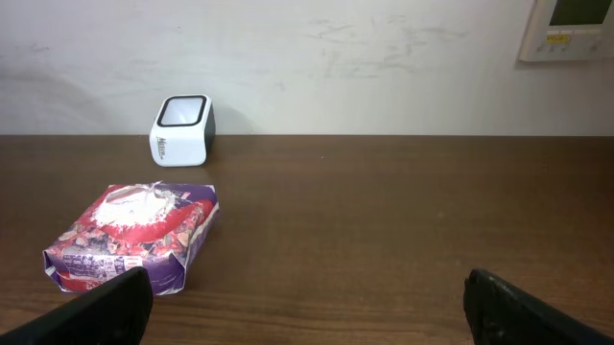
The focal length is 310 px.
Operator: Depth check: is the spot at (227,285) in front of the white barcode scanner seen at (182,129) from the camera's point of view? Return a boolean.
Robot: true
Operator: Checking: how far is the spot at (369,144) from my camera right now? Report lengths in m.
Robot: 0.587 m
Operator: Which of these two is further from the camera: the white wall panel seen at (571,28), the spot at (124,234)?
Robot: the white wall panel seen at (571,28)
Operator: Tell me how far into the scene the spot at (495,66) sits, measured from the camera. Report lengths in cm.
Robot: 54.9 cm
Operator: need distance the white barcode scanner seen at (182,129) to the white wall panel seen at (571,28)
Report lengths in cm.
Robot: 65.6 cm
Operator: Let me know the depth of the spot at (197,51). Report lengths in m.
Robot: 0.567 m
